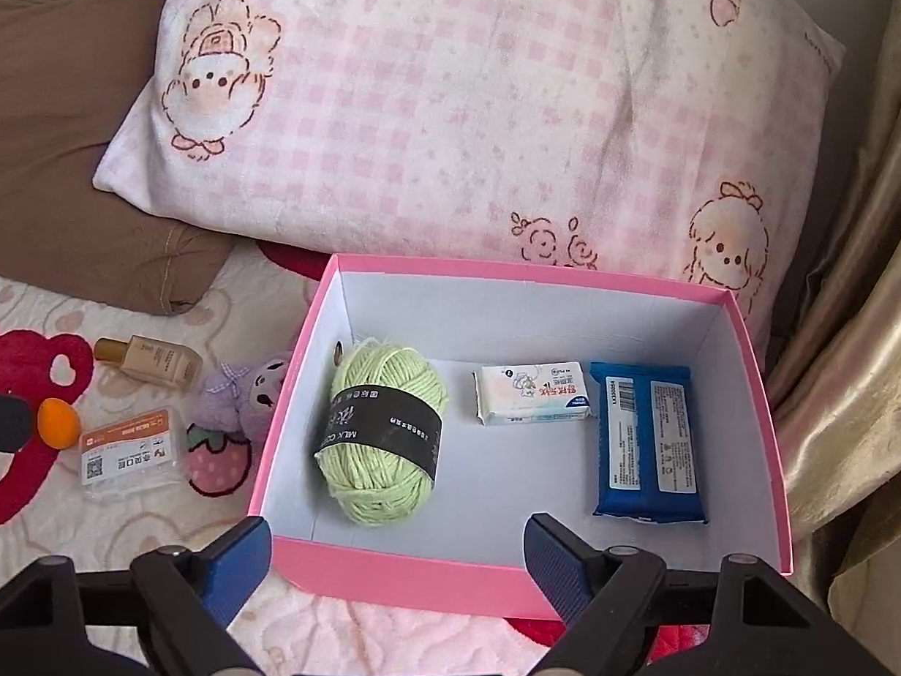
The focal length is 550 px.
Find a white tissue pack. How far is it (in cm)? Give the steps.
Position in the image: (534, 394)
Edge pixels: (476, 396), (586, 390)
Size in pixels = sqrt((586 - 476)^2 + (396 - 390)^2) = 110 px
Physical size: about 8.3 cm
Distance = focal length * physical size / size in pixels = 550 * 8.3 / 110 = 41.5 cm
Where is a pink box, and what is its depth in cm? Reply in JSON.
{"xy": [520, 281], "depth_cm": 35.3}
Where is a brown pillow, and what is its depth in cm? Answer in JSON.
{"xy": [37, 138], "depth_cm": 44.9}
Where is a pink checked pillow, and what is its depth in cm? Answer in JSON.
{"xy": [476, 80], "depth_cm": 38.1}
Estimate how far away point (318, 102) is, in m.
0.390
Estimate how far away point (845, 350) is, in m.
0.303
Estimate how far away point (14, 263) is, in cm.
51.1
